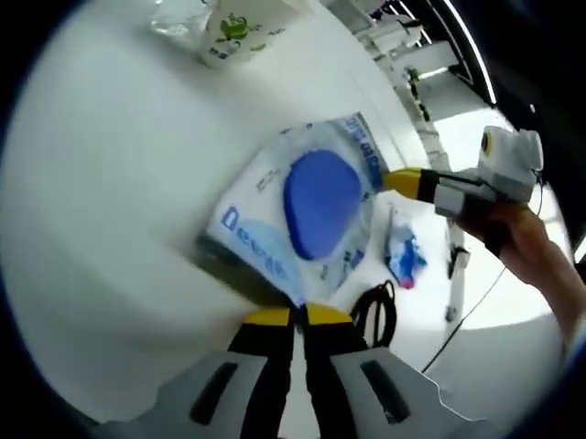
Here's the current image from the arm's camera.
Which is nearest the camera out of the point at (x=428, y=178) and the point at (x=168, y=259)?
point at (x=168, y=259)
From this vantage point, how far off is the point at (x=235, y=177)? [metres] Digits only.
0.119
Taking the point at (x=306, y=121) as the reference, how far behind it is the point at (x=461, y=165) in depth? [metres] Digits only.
2.229
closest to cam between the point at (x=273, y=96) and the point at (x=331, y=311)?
point at (x=331, y=311)
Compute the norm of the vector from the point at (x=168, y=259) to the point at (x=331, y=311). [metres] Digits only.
0.093
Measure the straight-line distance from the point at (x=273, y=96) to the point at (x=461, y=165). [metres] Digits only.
3.722
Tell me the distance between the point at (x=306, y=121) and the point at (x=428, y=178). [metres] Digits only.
0.142
